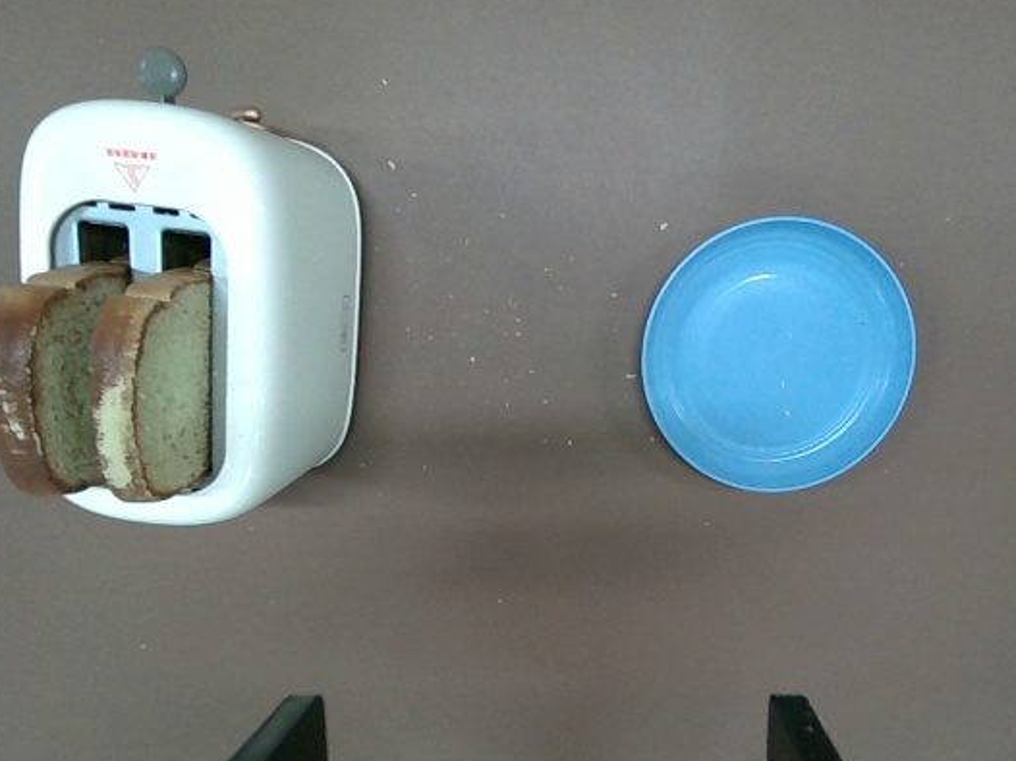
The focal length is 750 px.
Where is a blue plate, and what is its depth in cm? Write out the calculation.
Location: (777, 350)
Opposite edges: (678, 454), (878, 255)
Size in the image = sqrt((878 - 678)^2 + (454 - 255)^2) = 282 px
Physical size ≈ 19.9 cm
Depth = focal length * physical size / size in the image = 750 * 19.9 / 282 = 52.9 cm
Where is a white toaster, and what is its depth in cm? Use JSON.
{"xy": [284, 282], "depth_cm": 40.0}
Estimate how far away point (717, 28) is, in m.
0.509
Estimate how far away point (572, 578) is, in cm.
59.3
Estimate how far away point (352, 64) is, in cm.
50.7
